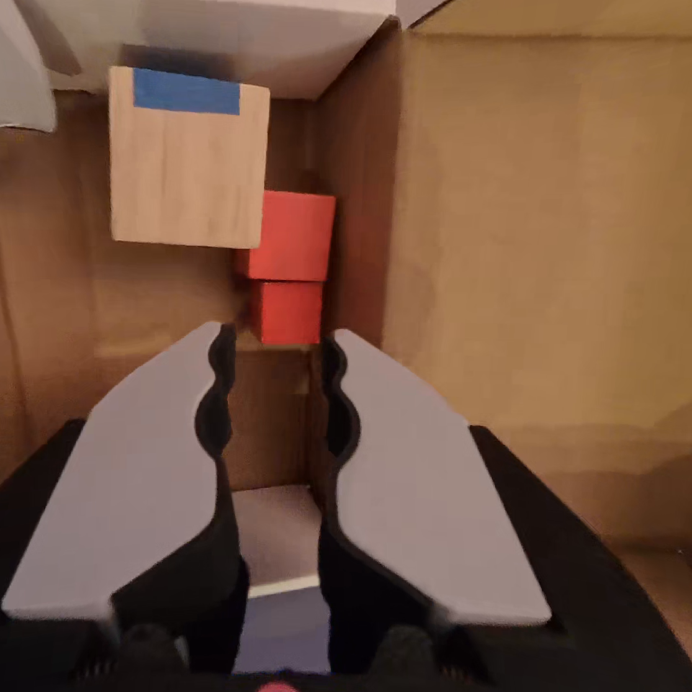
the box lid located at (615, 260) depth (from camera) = 145mm.
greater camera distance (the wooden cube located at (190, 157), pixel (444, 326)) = Pixel (444, 326).
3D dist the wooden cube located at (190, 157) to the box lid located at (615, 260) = 113mm.
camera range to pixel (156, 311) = 161mm.
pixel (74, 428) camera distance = 83mm.
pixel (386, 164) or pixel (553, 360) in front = Pixel (386, 164).
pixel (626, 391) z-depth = 161mm.
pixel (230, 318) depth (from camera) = 171mm.
